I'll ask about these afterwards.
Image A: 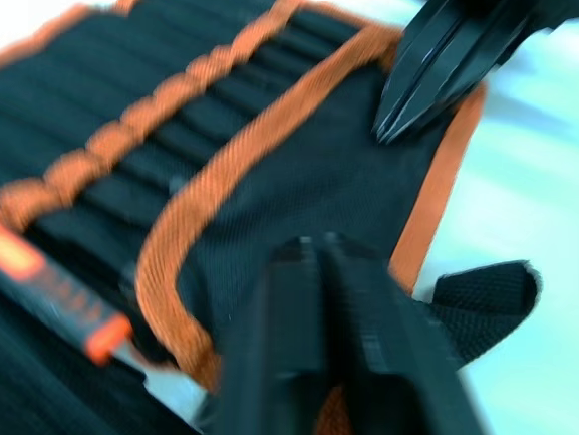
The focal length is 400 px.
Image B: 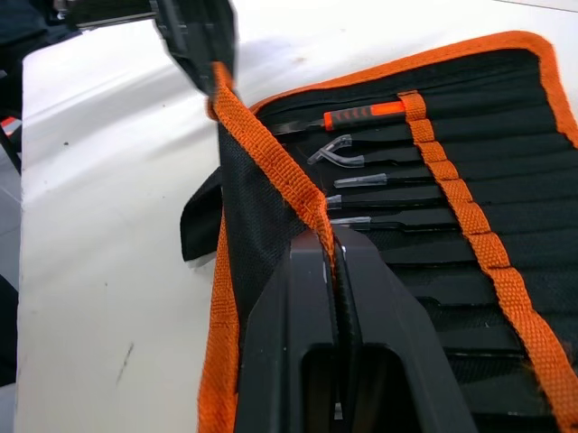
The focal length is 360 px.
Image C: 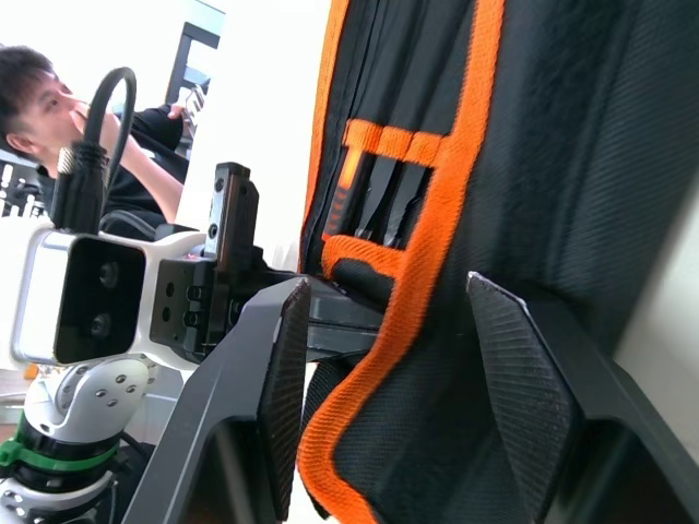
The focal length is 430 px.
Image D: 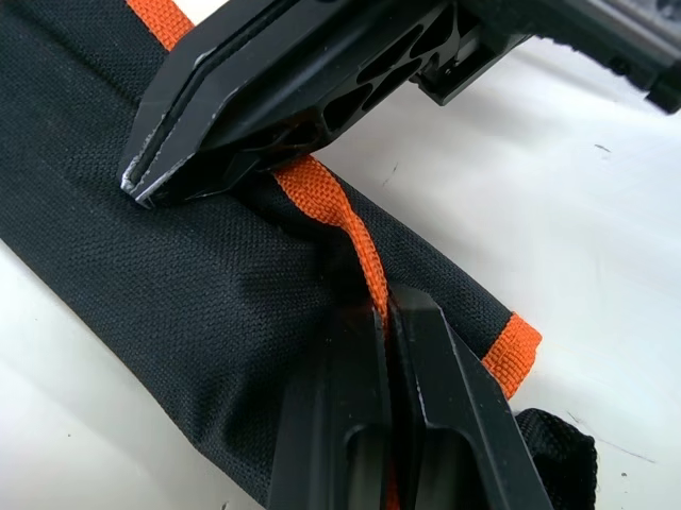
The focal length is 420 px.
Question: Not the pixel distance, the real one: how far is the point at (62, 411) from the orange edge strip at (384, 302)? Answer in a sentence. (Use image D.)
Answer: The distance is about 2.9 in.

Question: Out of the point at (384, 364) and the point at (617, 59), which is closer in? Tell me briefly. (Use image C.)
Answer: The point at (617, 59), I think.

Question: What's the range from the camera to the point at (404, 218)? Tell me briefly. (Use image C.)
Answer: 5.1 in.

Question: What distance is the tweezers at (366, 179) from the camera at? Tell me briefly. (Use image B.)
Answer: Maybe 6.3 in.

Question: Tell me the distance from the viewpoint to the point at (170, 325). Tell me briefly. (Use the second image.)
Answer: Roughly 5.7 in from the viewpoint.

